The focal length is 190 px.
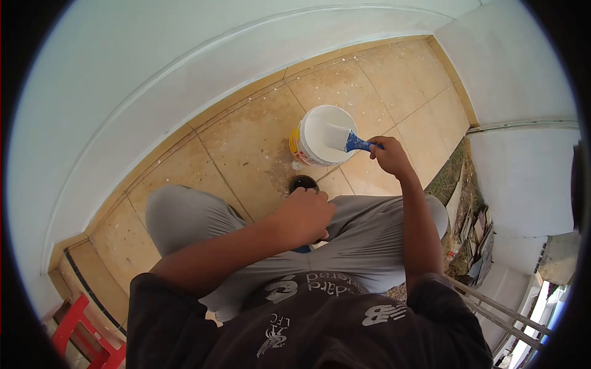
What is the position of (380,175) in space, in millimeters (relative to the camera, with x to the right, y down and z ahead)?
(381, -59, 807)

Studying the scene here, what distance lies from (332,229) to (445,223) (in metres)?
0.32

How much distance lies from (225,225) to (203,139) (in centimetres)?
44.6

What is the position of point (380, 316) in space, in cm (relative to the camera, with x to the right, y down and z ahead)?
(10.5, 16.2, 18.2)

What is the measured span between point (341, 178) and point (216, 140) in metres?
0.51

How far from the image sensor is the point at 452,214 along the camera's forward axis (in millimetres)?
1106

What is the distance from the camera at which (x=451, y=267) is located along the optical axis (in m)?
1.18

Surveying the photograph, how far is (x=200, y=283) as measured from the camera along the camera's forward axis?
23.1 centimetres

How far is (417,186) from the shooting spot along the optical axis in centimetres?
32.5

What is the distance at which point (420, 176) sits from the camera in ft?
2.87

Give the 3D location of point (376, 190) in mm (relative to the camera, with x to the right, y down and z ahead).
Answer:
(363, 11, 806)

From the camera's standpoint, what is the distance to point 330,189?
745 millimetres

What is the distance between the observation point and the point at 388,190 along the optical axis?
32.32 inches

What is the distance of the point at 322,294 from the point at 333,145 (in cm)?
38.7

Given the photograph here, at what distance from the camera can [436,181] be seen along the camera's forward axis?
101.2 centimetres

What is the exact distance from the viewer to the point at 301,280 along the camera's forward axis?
1.015ft
